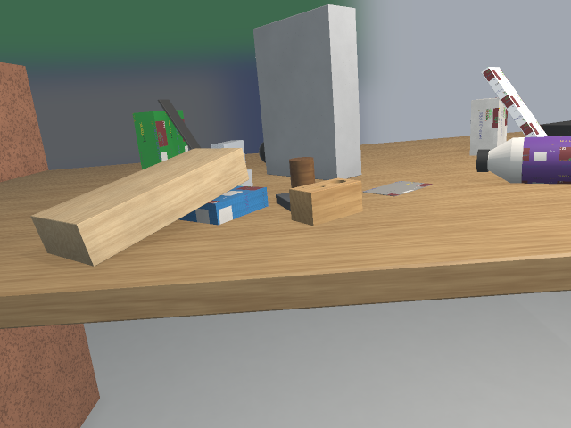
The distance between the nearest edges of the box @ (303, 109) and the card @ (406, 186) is 87mm.
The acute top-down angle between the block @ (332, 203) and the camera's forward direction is 55°.
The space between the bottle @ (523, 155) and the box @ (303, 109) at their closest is 184mm.
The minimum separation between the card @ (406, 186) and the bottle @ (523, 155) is 57mm.
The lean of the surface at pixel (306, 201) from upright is 0°.
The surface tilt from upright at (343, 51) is 0°.
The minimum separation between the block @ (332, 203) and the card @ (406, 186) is 75mm.
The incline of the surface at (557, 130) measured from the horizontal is 90°.
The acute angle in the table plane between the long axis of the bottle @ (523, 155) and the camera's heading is 58°.
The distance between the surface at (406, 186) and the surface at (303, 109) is 217mm.
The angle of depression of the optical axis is 14°.
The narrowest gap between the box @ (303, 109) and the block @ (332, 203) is 168mm.
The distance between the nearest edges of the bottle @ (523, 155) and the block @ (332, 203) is 190mm.
